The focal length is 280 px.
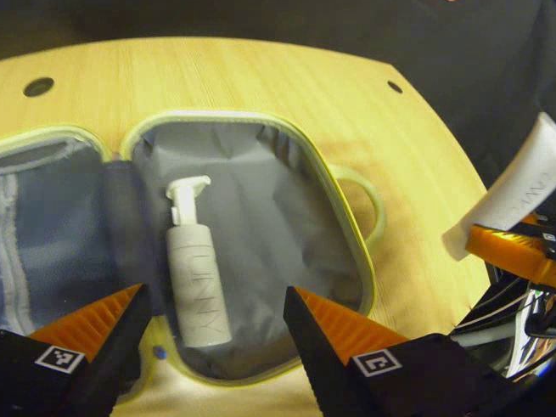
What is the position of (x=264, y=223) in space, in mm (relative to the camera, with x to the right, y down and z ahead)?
(-16, 21, 333)

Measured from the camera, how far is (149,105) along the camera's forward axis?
35.0 cm

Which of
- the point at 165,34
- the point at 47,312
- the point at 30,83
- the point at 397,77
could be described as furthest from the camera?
the point at 397,77

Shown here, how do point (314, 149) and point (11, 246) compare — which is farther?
point (314, 149)

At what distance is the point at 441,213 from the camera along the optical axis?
51.6cm

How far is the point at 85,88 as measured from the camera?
1.039ft

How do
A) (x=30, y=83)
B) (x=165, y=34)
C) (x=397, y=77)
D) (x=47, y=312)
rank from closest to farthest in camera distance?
(x=47, y=312) < (x=30, y=83) < (x=165, y=34) < (x=397, y=77)

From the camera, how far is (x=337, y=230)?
0.320 m

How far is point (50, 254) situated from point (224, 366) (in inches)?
8.20

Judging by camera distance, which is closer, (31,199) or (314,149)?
(31,199)

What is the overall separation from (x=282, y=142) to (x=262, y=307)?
0.763ft

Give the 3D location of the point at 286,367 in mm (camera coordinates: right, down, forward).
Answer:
(18, 171, 219)

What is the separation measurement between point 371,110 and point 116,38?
590 mm

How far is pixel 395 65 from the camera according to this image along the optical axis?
77.8cm

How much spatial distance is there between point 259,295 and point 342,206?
147mm

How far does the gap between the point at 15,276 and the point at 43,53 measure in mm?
507

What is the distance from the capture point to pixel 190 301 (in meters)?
0.223

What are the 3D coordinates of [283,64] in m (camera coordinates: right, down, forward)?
(0.029, -0.361, 0.533)

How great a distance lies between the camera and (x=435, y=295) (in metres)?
0.413

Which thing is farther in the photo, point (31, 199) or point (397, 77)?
point (397, 77)

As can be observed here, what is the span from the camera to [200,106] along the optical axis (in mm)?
390

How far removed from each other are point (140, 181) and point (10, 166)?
0.167m

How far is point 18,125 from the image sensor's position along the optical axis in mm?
244
